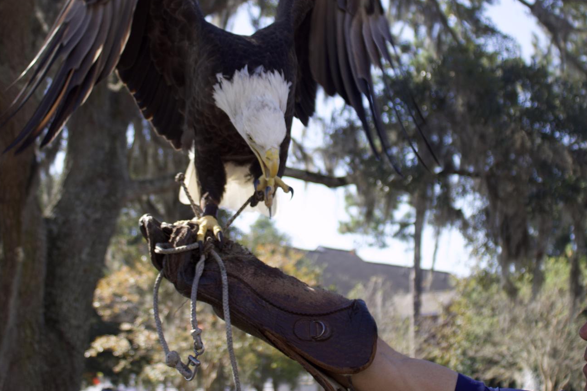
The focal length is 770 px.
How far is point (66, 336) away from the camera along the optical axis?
6.78 m

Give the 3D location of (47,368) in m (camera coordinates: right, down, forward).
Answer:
(-2.08, 1.46, 6.60)

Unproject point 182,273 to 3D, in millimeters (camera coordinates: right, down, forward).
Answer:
(-267, 187, 1874)

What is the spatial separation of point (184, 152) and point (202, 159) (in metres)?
0.45

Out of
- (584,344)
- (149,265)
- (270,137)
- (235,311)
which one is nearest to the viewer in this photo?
(235,311)

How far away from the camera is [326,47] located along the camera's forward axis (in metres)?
3.47

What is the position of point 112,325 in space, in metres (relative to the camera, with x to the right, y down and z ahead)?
(-4.50, 3.22, 19.36)

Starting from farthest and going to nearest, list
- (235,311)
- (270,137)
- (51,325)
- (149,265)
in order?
(149,265) > (51,325) > (270,137) > (235,311)

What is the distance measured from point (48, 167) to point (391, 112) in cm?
416

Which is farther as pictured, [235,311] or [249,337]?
[249,337]

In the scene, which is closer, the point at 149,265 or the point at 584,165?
the point at 584,165

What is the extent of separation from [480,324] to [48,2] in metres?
10.7

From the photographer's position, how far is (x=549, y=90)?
8.29 m

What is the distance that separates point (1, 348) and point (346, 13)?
438cm

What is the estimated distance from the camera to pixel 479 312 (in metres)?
15.7

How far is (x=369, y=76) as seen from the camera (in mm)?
3256

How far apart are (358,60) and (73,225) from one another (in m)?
4.40

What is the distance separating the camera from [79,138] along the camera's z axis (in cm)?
743

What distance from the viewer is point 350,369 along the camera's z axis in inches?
64.4

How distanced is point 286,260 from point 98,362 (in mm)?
7982

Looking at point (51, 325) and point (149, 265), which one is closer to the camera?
point (51, 325)

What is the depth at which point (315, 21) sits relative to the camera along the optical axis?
351 cm

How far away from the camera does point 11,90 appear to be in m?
6.01
